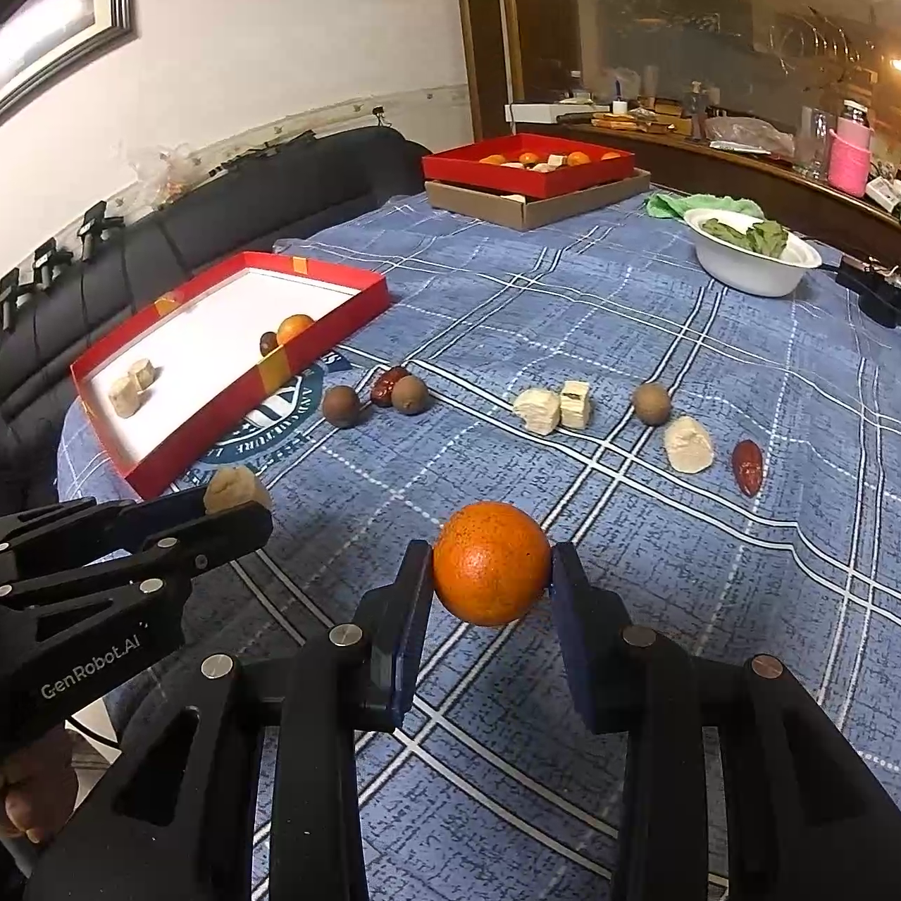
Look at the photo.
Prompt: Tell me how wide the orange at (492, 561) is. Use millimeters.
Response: 30 millimeters

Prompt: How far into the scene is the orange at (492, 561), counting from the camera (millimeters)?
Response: 103 millimeters

